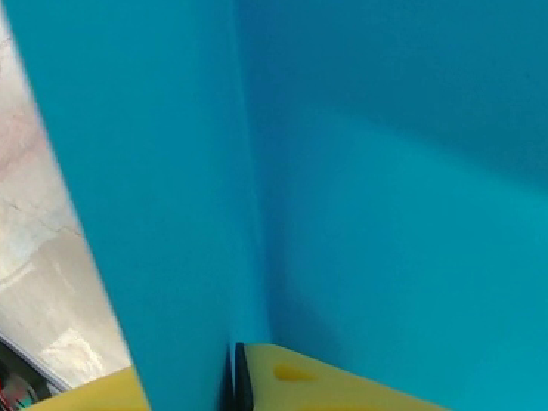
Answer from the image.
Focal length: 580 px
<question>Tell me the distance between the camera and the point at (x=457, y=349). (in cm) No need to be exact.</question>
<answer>13</answer>
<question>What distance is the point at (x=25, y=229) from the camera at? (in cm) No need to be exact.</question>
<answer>27</answer>
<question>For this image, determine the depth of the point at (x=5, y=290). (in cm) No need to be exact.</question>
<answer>35</answer>
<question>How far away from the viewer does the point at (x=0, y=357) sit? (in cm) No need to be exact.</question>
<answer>42</answer>
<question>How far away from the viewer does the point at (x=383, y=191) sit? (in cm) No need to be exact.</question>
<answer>12</answer>
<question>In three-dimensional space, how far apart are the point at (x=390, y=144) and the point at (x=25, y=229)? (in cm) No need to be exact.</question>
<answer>21</answer>
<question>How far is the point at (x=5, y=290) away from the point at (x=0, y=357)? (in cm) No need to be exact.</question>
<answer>11</answer>
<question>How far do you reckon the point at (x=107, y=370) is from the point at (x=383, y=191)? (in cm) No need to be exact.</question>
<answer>23</answer>
